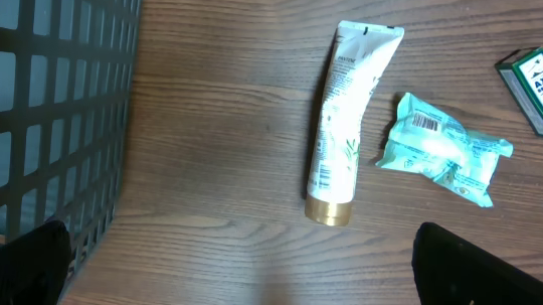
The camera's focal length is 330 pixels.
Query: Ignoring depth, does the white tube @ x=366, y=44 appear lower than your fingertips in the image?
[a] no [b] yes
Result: a
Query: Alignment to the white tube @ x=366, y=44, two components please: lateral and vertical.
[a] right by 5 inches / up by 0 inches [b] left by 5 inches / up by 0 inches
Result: a
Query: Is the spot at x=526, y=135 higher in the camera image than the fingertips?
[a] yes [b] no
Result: a
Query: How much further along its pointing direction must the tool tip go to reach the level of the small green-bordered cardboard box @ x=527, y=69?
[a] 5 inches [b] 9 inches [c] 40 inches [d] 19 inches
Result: b
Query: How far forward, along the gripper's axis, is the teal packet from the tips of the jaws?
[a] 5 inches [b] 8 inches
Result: b
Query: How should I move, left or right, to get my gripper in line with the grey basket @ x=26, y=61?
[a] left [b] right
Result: a
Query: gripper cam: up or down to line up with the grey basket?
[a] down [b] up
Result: b
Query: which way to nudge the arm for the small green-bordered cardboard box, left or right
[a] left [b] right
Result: b
